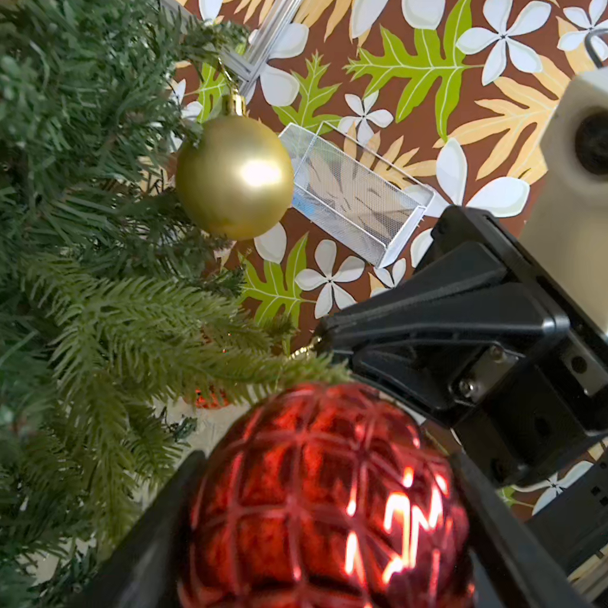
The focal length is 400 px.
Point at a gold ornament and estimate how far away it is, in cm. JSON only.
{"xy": [236, 171], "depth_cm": 17.7}
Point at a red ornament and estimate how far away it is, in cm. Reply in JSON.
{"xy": [327, 510], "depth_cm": 6.0}
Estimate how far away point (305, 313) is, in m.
0.814
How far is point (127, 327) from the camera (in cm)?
15.2
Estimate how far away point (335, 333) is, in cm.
13.3
